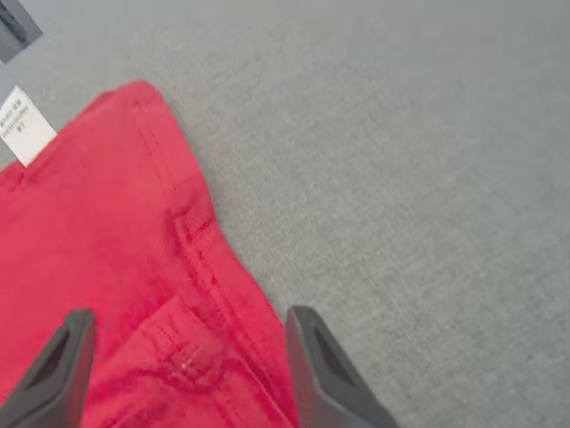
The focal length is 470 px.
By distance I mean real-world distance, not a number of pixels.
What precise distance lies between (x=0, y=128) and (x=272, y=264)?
166mm

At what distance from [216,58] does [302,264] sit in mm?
135

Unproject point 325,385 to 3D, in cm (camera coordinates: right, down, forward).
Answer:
(0.7, 2.9, 8.2)

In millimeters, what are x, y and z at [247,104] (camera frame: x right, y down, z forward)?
(-18, -51, 224)

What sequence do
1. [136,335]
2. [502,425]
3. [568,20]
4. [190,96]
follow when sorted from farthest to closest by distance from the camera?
[190,96] → [568,20] → [136,335] → [502,425]

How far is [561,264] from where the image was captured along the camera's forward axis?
152mm

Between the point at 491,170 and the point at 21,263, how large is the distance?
19.5 centimetres

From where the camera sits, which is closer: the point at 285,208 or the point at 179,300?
the point at 179,300

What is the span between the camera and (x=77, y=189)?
211mm

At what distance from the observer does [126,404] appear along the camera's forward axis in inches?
5.59

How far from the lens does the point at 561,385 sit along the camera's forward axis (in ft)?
0.444

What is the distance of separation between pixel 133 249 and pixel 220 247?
3.5cm

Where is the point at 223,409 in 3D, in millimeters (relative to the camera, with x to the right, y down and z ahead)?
(-18, 59, 140)

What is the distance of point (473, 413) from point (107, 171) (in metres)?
0.165

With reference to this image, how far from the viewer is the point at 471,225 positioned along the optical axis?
16.5cm

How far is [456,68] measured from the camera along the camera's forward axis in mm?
201

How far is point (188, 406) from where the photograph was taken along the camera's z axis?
0.142 m

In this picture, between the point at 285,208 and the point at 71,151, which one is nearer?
the point at 285,208

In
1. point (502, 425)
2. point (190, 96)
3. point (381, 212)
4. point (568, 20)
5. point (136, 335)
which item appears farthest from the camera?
point (190, 96)

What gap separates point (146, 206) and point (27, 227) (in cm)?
7.6

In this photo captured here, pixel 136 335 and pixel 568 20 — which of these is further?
pixel 568 20

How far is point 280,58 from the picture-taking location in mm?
236

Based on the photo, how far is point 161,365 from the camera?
14.5 centimetres
